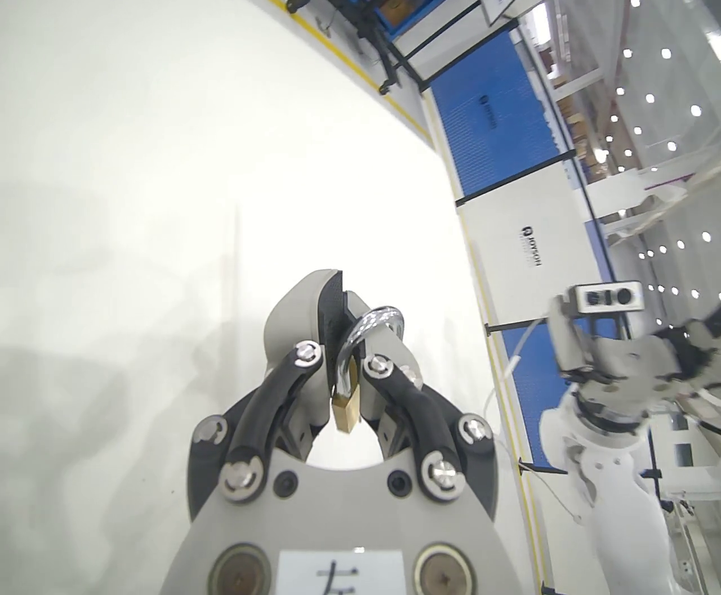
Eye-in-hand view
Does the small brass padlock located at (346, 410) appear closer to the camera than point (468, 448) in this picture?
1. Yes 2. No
2
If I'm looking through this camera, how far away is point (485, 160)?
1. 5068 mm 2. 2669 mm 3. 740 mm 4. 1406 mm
2
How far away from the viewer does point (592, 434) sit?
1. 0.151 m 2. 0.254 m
2
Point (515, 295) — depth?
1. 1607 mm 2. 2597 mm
2
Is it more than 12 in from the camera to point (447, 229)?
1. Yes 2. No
1
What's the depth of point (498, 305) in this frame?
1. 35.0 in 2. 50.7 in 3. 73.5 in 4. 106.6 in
4
